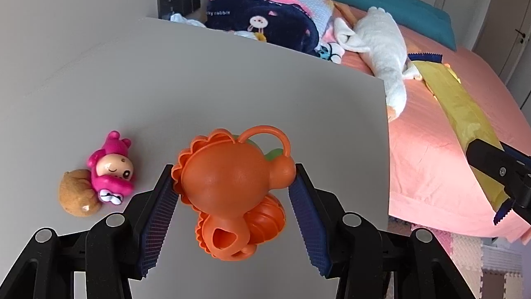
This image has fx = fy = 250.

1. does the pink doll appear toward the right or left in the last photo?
left
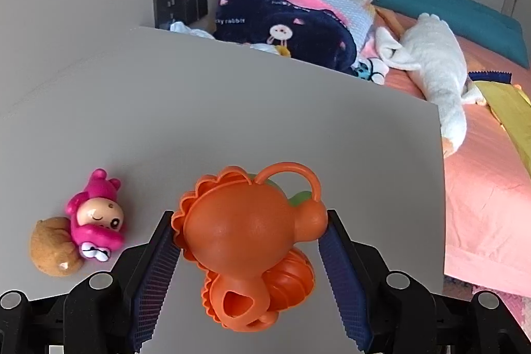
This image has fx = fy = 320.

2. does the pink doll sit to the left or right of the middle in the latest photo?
left
